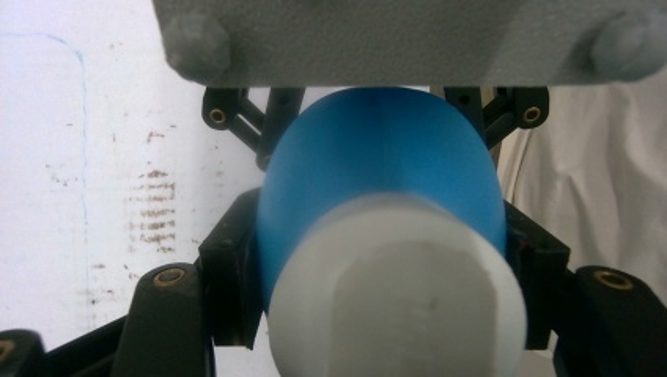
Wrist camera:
camera to pixel column 65, row 54 distance pls
In centimeters, please. Number only.

29.0

please estimate depth for pixel column 598, row 134
In centimeters, please. Number only.

34.2

Calculate the distance from pixel column 598, row 134 to pixel column 65, row 54. In centimeters, please. Number only.

50.4

What distance separates pixel column 260, row 184 from the camera? In centimeters, please. Number only.

30.0

Is pixel column 117, row 82 less than 18 cm away from where the picture was taken?

No

I need to know which is nearer the camera, pixel column 532, row 179 or pixel column 200, row 137.

pixel column 200, row 137

